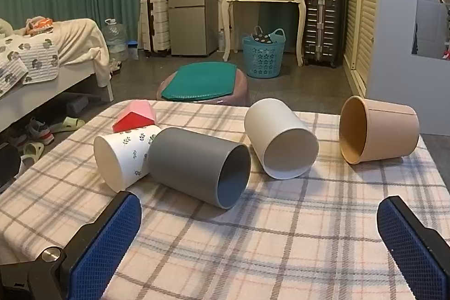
If the tan cup at pixel column 374, row 128 and the plain white cup at pixel column 284, row 145 were swept rightward together in the camera's view, which of the plain white cup at pixel column 284, row 145 or the tan cup at pixel column 374, row 128 would be at the back, liable to be bumped from behind? -> the plain white cup
Suppose the image is rotated so its left edge becomes the top edge. Would the plain white cup at pixel column 284, row 145 be above or below the grey cup at pixel column 208, row 168? -> below
Suppose the photo fades out column by column, beginning on the left. Is the tan cup at pixel column 374, row 128 gone before the middle of the picture? -> no
